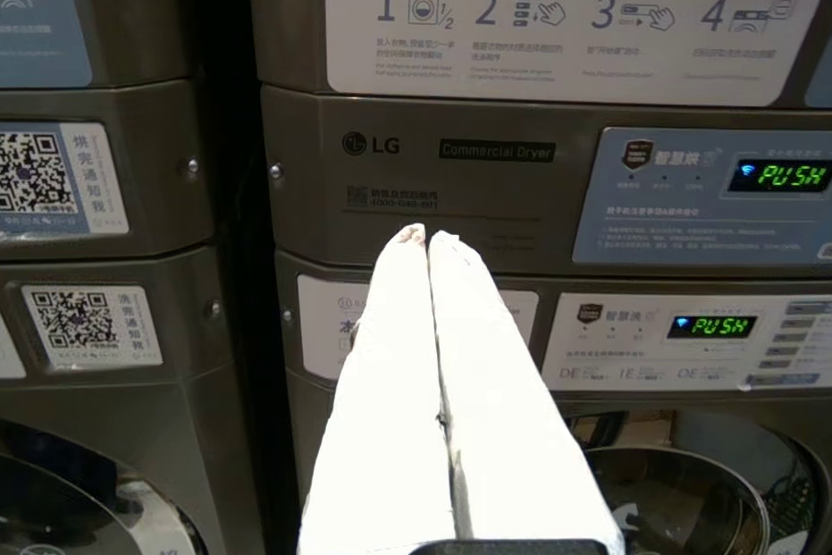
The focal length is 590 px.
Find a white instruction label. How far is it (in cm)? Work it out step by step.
Pixel: (569, 30)
Edge pixels: (326, 33), (805, 33)
Span in pixels = 805 - 326 = 479 px
Physical span ≈ 28.5 cm
Distance from the camera = focal length × physical span / span in pixels = 590 × 28.5 / 479 = 35.1 cm
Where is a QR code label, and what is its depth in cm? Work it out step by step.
Pixel: (92, 319)
Edge pixels: (36, 327), (153, 327)
Span in pixels = 153 - 36 = 117 px
Physical span ≈ 9.7 cm
Distance from the camera = focal length × physical span / span in pixels = 590 × 9.7 / 117 = 48.9 cm
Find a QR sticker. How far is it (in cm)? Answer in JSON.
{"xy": [21, 160], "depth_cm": 40.6}
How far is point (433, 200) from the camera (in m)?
0.41
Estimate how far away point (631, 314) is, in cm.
47.1
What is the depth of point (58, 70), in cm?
37.2
